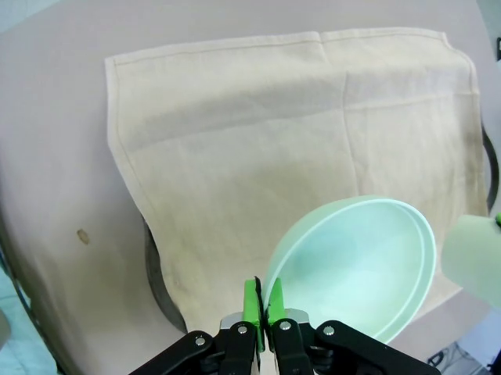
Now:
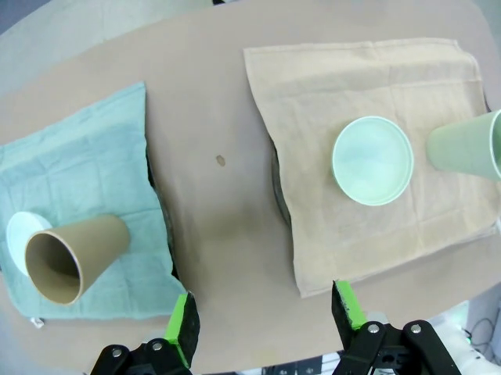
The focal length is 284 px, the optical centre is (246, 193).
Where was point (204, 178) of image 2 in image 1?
[69, 259]
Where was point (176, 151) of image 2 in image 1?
[27, 223]
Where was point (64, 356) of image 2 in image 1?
out of view
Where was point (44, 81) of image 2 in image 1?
out of view
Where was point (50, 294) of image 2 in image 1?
out of view
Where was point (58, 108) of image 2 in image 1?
out of view
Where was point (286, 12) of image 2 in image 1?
out of view
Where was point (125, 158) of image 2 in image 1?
out of view
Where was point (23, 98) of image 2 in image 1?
out of view
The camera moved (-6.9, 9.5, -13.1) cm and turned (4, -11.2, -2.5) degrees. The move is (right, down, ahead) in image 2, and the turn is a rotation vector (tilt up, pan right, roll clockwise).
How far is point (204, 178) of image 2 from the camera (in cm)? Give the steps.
Match in image 1: (69, 259)
Lens distortion: too large to triangulate
Depth ~ 38.7 cm
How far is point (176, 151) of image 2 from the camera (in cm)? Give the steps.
Match in image 1: (27, 223)
Lens distortion: too large to triangulate
Depth ~ 37.8 cm
